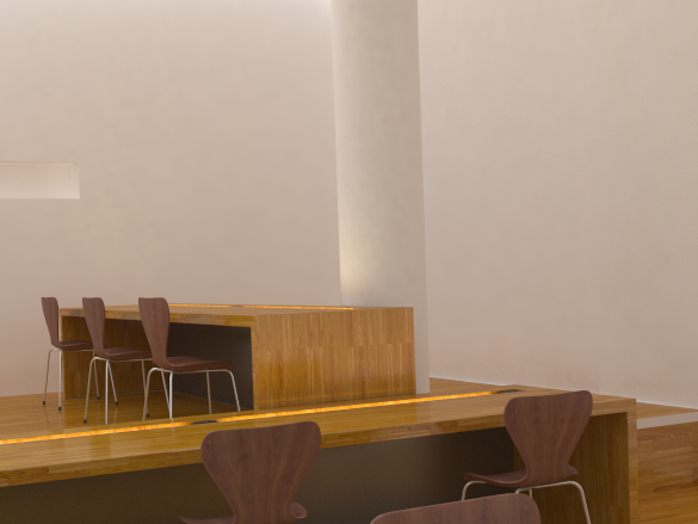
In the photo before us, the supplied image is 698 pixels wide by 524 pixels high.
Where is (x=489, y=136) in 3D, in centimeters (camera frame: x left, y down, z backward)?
(-92, -82, -705)

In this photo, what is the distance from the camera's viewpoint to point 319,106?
8587 millimetres

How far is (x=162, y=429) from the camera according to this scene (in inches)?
148

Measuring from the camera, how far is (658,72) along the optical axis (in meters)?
5.76

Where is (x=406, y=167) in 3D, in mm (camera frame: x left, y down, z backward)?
(-275, -452, -5141)

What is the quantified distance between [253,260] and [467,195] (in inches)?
74.2

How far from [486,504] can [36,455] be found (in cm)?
175

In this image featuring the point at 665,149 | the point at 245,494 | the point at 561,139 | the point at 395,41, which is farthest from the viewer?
the point at 561,139

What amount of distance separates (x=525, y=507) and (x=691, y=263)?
384 centimetres

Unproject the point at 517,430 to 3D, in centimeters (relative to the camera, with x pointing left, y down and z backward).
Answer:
(-58, 58, -362)

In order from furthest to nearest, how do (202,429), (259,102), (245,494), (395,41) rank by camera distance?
(259,102)
(395,41)
(202,429)
(245,494)

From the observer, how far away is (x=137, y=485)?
3941 mm

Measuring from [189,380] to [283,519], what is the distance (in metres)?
3.91

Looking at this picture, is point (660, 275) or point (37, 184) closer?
point (660, 275)

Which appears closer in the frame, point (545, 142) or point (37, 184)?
point (545, 142)

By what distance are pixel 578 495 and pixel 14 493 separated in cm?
228

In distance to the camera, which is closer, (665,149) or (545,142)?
(665,149)

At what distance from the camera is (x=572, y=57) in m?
6.35

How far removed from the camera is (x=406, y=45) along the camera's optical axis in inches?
203

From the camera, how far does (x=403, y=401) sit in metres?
4.40

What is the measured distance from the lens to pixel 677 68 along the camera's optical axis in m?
5.65

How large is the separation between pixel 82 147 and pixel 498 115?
117 inches

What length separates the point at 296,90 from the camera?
8490mm
